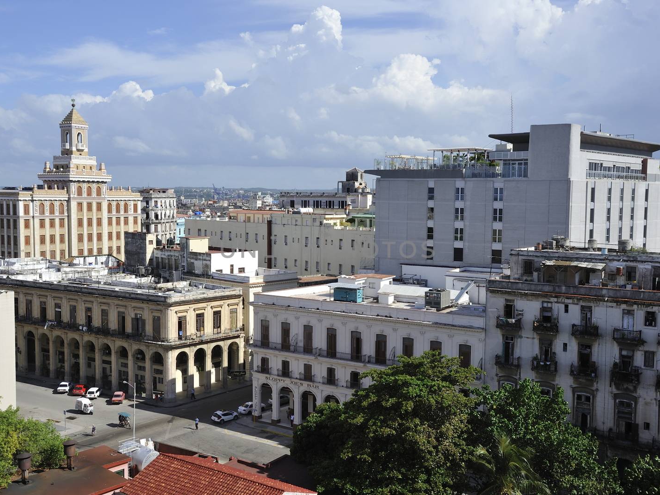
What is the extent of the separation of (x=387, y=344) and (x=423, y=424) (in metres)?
17.8

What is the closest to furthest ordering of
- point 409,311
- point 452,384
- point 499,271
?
1. point 452,384
2. point 409,311
3. point 499,271

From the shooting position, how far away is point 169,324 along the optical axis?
78840 mm

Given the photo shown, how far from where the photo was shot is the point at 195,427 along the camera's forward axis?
2775 inches

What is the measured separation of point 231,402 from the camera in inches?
3113

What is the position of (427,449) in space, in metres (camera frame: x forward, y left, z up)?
(43.50, -5.79, -11.95)

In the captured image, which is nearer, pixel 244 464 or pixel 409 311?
pixel 244 464

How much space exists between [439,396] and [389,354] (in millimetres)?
16623

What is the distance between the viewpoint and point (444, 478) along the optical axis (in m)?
43.4

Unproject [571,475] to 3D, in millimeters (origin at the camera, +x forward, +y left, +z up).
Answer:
(42078, -13817, -13037)

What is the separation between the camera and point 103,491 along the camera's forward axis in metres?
39.9

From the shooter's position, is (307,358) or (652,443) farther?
(307,358)

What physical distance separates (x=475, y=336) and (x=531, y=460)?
16110 millimetres

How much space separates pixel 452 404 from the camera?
150 ft

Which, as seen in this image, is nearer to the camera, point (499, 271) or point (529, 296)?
point (529, 296)

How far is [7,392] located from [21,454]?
25.7 ft

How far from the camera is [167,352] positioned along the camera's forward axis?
259 ft

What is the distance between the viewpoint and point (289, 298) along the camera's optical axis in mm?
68667

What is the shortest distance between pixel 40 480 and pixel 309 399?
30547 mm

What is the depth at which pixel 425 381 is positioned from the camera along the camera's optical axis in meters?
47.0

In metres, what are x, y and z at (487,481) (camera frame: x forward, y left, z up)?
(44.27, -9.48, -14.09)

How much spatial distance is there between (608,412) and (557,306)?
8.13 m

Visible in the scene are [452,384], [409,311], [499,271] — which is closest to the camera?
[452,384]
